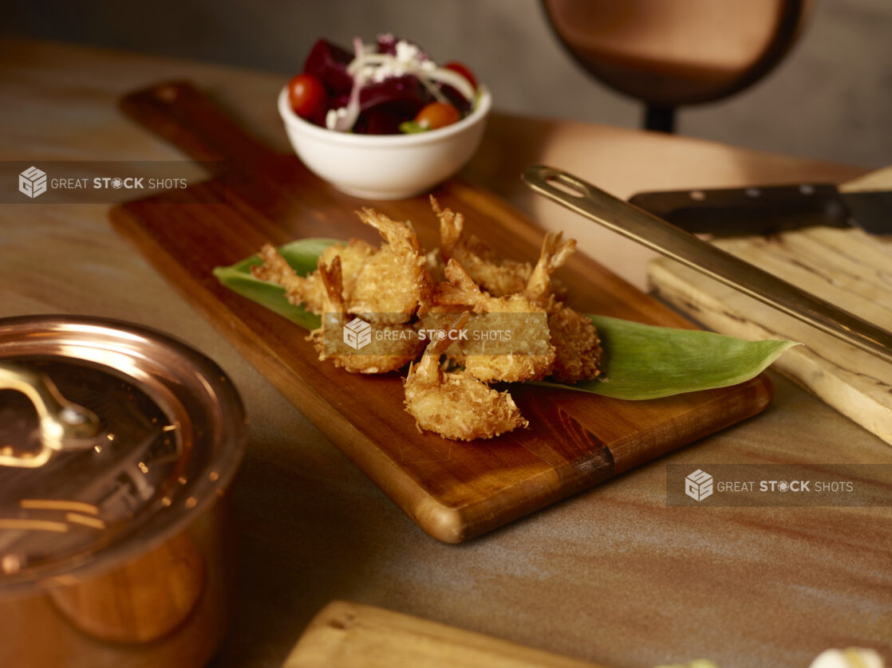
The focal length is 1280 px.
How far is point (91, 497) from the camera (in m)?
0.45
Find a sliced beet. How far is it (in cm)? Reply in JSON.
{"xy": [394, 92], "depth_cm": 75.3}
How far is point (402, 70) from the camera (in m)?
0.77
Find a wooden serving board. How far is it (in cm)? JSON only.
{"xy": [378, 404], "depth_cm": 58.7}
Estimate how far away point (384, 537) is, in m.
0.55
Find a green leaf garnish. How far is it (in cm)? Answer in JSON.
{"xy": [671, 359], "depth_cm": 61.5}
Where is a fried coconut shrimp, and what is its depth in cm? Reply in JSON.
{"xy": [565, 318], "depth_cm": 60.9}
